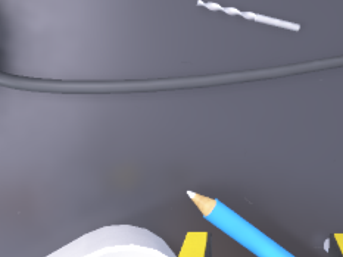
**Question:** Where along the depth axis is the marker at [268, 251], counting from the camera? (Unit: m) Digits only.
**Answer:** 0.237

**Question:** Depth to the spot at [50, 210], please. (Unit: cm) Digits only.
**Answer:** 23.2

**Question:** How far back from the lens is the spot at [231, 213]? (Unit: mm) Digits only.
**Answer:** 235

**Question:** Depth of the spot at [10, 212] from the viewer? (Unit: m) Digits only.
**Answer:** 0.229

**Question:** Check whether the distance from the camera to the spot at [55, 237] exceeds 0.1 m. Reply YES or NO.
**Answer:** YES.

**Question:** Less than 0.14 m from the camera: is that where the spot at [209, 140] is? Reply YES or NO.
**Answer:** NO.

